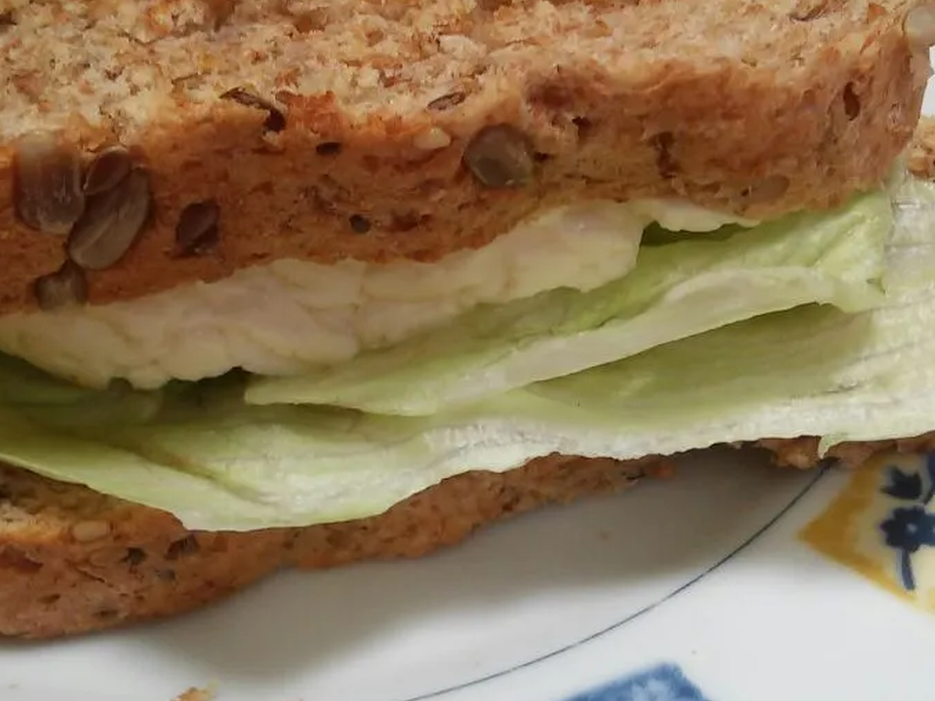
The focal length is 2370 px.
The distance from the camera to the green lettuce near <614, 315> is 26.2 cm.
